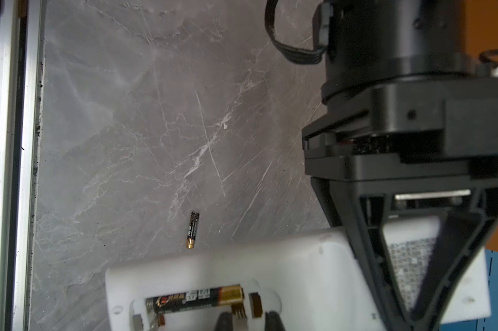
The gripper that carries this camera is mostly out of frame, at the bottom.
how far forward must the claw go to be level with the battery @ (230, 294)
The battery @ (230, 294) is 2.2 centimeters ahead.

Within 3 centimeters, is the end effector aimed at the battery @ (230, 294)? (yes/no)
Yes

